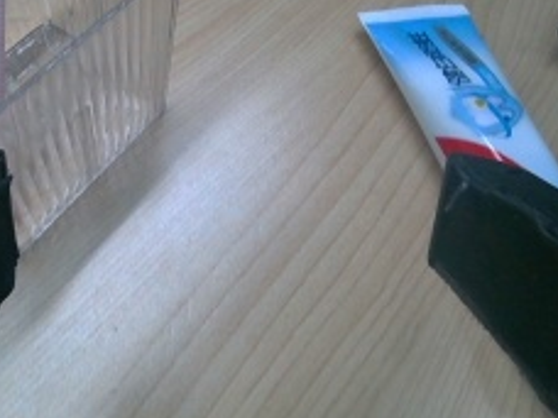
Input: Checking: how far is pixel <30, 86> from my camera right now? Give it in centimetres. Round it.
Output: 13
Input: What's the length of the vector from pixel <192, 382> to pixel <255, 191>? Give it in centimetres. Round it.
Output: 8
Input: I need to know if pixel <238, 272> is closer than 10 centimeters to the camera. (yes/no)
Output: no
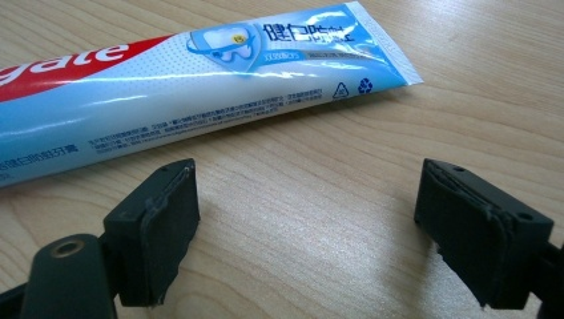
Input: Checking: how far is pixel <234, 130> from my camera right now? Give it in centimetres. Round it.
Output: 12
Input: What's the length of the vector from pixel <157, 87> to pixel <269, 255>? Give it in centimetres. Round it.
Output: 7
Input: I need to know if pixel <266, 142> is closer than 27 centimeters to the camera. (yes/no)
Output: yes
